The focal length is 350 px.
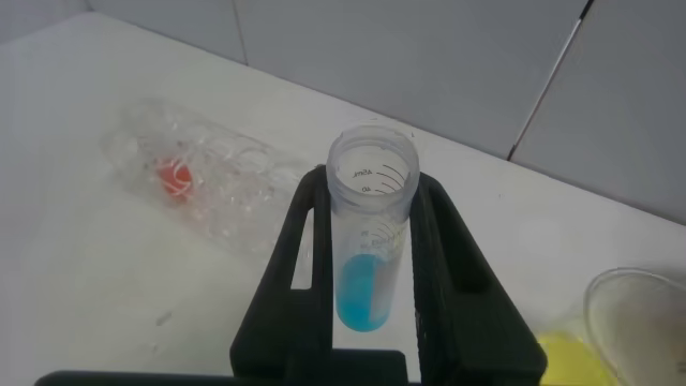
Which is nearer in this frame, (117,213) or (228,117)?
(117,213)

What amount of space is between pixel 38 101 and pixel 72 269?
334 millimetres

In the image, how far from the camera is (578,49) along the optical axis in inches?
11.66

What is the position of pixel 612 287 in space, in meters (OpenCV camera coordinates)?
(0.242, 0.081, 0.306)

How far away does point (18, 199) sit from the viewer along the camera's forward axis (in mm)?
389

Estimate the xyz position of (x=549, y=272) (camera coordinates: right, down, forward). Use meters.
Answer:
(0.191, 0.070, 0.316)

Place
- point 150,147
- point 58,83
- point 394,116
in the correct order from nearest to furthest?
point 150,147 → point 394,116 → point 58,83

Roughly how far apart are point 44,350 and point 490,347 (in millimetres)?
365

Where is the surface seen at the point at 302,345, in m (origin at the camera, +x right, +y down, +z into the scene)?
(-0.007, 0.029, 0.067)

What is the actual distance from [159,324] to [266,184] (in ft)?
0.515

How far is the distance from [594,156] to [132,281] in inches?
18.46

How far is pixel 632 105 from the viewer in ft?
0.992

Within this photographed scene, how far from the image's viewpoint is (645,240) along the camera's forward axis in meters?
0.336

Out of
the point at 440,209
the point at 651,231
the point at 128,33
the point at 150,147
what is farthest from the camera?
the point at 128,33

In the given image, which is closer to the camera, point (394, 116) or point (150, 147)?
point (150, 147)

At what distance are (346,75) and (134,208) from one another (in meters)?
0.296

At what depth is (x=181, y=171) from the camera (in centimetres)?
31.8

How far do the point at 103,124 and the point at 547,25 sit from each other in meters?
0.534

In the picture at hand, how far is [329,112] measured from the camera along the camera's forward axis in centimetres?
46.7

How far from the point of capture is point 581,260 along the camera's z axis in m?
0.324

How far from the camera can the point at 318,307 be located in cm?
7.6

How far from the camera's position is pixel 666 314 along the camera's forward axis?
29.0 cm

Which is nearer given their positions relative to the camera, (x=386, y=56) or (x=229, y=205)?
(x=229, y=205)
